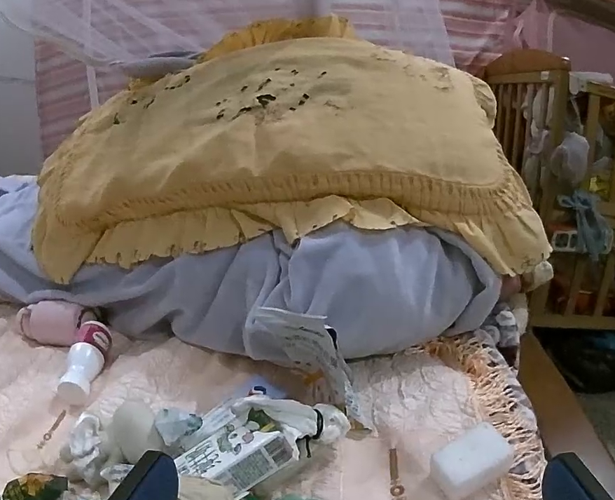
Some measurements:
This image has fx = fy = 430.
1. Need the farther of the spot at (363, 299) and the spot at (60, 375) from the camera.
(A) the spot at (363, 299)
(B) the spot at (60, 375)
B
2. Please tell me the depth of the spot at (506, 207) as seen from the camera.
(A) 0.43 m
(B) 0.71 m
A
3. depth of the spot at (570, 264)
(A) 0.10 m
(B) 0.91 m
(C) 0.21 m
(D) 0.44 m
B
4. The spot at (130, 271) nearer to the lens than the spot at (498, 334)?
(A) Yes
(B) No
B
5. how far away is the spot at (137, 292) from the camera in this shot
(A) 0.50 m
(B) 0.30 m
A
